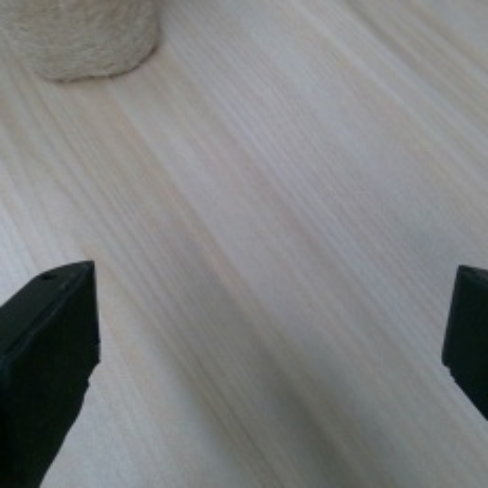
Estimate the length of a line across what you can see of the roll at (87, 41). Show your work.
Real size ≈ 5.1 cm
Endpoints: (13, 41), (158, 41)
Size in pixels = 158 - 13 = 145 px
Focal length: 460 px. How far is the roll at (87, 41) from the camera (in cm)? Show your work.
Distance = focal length · real size / size in pixels = 460 · 5.1 / 145 = 16.2 cm
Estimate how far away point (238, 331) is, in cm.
15.0
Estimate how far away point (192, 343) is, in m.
0.150
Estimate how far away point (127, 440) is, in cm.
14.3
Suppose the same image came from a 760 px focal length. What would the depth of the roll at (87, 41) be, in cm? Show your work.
Distance = focal length · real size / size in pixels = 760 · 5.1 / 145 = 26.7 cm
